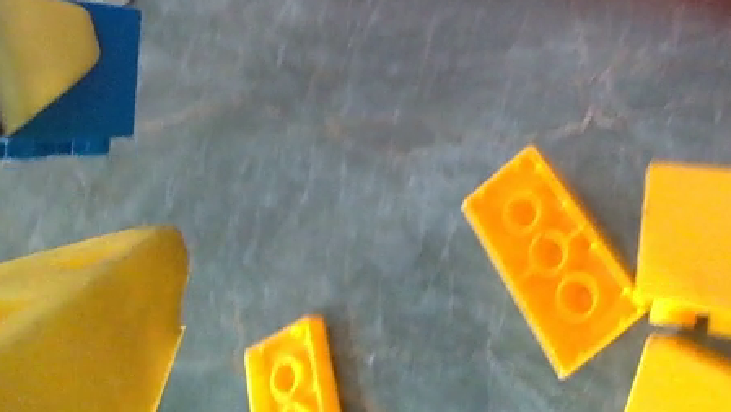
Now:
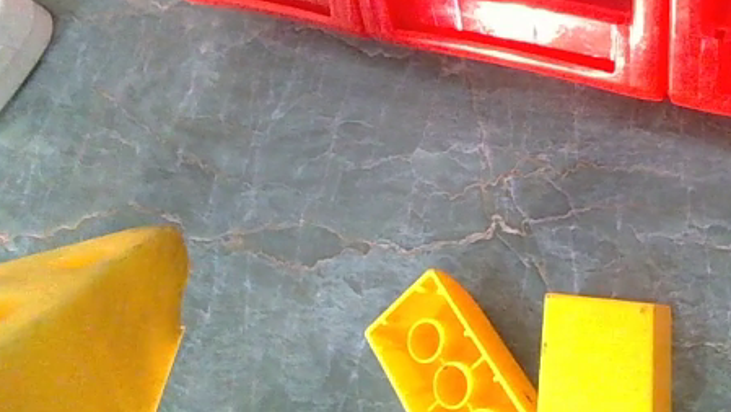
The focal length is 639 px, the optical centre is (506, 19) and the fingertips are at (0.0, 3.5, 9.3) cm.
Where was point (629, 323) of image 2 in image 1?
out of view
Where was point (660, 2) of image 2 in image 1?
out of view
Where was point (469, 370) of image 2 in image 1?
[565, 240]
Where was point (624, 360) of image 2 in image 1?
[728, 229]
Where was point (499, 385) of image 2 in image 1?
[594, 253]
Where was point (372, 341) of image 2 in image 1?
[467, 213]
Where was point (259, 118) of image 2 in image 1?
[357, 21]
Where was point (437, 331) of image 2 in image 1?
[532, 205]
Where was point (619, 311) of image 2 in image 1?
[723, 180]
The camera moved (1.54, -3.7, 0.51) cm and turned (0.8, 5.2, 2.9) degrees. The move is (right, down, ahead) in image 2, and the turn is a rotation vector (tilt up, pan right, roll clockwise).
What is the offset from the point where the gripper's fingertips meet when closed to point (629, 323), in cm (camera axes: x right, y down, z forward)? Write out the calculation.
In image 1: out of view, so can't triangulate
Depth ≈ 17.5 cm
Right of the camera = (x - centre x) × depth / focal length = (629 - 506) × 17.5 / 639 = 3.4 cm
Down from the camera = (y - centre y) × depth / focal length = (323 - 19) × 17.5 / 639 = 8.3 cm
From the fingertips = (right, down, depth) - fingertips = (3.4, 8.3, 17.5) - (0.0, 3.5, 9.3) = (3.4, 4.8, 8.2) cm
Between the fingers? no
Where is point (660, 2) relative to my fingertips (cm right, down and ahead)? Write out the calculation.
In image 1: out of view, so can't triangulate
Depth ≈ 18.3 cm
Right of the camera = (x - centre x) × depth / focal length = (660 - 506) × 18.3 / 639 = 4.4 cm
Down from the camera = (y - centre y) × depth / focal length = (2 - 19) × 18.3 / 639 = -0.5 cm
From the fingertips = (right, down, depth) - fingertips = (4.4, -0.5, 18.3) - (0.0, 3.5, 9.3) = (4.4, -4.0, 9.0) cm
Between the fingers? no
